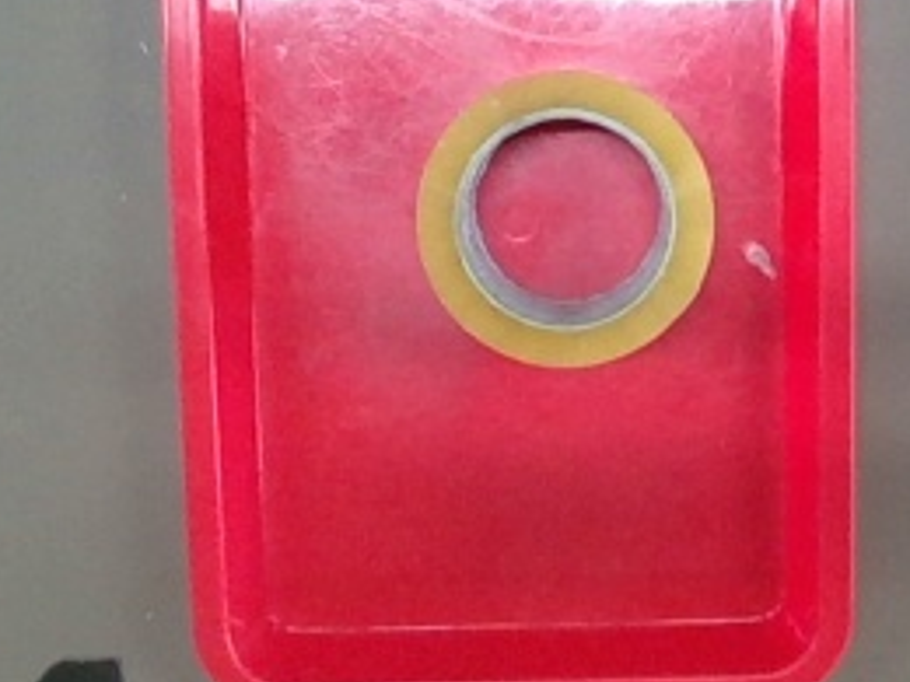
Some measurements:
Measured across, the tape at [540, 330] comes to eleven centimetres.
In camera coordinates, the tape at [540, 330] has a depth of fifty-one centimetres.
